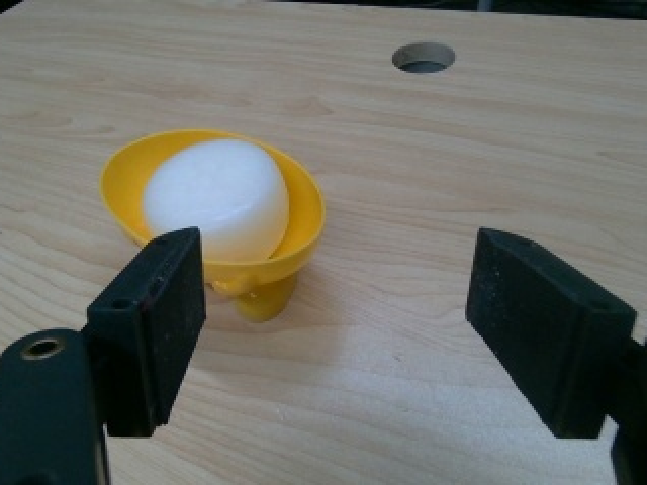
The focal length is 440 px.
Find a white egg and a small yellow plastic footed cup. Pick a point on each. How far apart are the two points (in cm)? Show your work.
White egg: at (217, 188), depth: about 19.3 cm
Small yellow plastic footed cup: at (257, 281), depth: about 18.6 cm
Offset across the image: about 4.4 cm
Depth offset = 19.3 - 18.6 = 0.7 cm
Distance = sqrt(offset across the image^2 + depth offset^2) = sqrt(4.4^2 + 0.7^2) = 4.5 cm
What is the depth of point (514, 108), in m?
0.301
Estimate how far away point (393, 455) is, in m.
0.173
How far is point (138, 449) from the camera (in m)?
0.188
